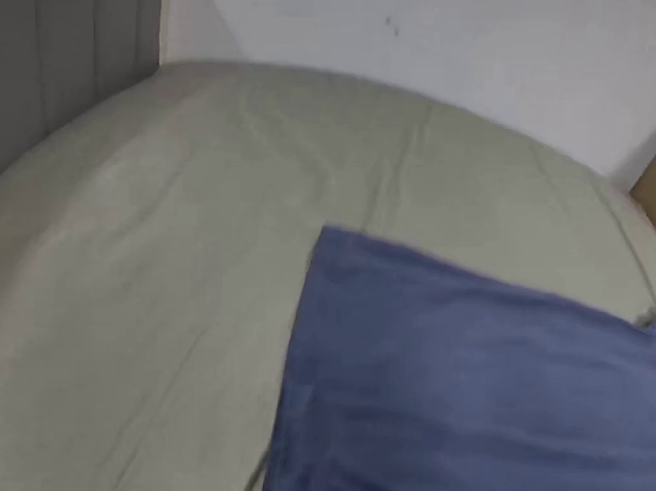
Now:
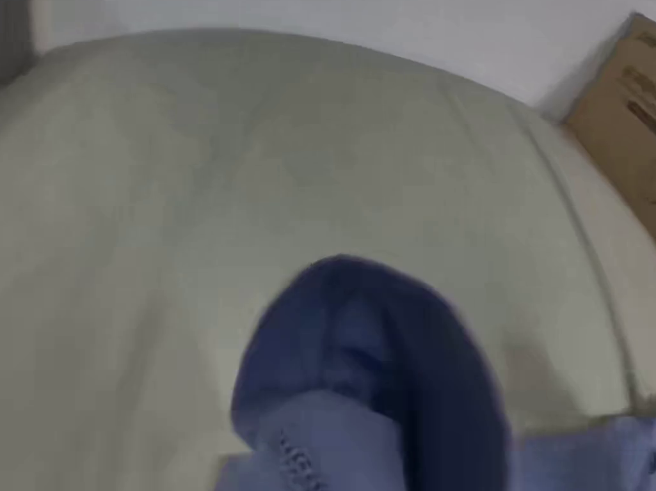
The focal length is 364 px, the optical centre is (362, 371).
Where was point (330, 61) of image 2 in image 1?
[443, 123]
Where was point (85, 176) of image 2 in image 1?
[269, 190]
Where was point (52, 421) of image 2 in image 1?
[271, 381]
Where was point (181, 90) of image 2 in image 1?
[331, 132]
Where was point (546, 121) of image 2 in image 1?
[619, 191]
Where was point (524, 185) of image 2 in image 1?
[606, 252]
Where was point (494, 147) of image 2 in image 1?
[581, 216]
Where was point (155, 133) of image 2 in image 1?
[323, 167]
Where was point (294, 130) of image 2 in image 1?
[434, 186]
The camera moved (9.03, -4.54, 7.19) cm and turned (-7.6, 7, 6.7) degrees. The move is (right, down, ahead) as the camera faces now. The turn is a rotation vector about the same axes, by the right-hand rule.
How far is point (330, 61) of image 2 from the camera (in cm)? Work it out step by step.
Match in image 1: (443, 123)
Lens distortion: too large to triangulate
Estimated depth ≈ 51.8 cm
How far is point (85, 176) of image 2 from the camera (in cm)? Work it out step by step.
Match in image 1: (269, 190)
Lens distortion: too large to triangulate
Estimated depth ≈ 24.3 cm
